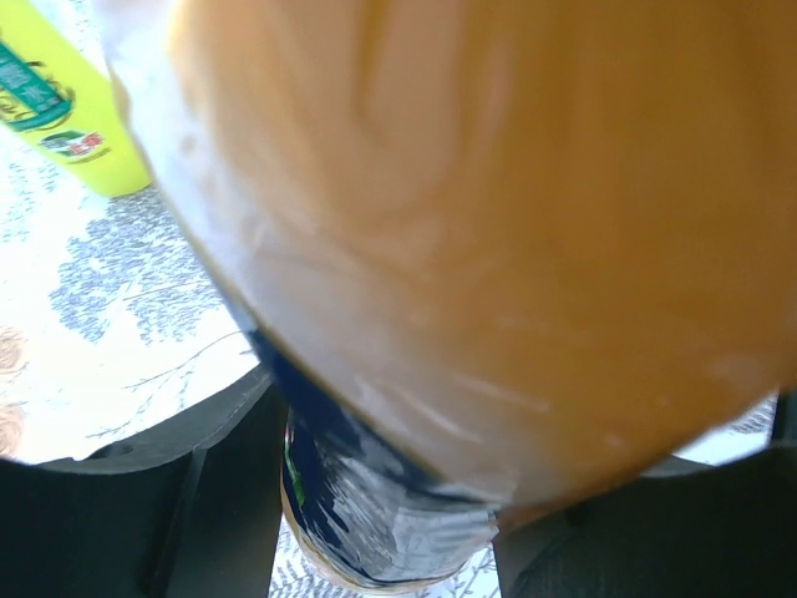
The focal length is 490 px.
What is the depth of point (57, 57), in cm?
17.8
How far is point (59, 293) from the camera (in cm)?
24.2
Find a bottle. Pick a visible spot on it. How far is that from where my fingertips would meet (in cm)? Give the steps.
Where the fingertips would meet: pixel (384, 362), depth ≈ 14.9 cm
Bottle: pixel (56, 99), depth ≈ 18.5 cm
Forward = object depth - fingertip depth = 18.5 - 14.9 = 3.6 cm
Right of the fingertips ≈ -12.6 cm
Down from the fingertips ≈ -9.6 cm
Distance = √(forward² + right² + down²) = √(3.6² + (-12.6)² + (-9.6)²) = 16.2 cm
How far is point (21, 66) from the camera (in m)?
0.168
